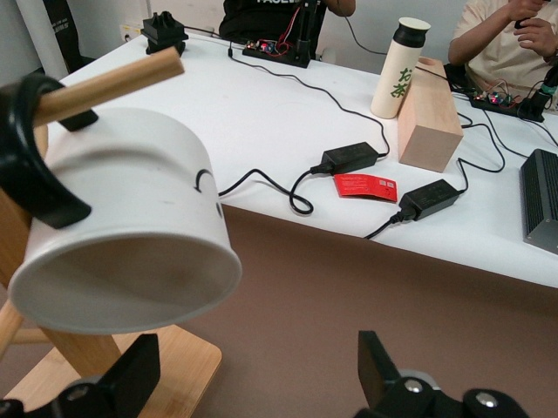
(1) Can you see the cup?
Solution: Yes.
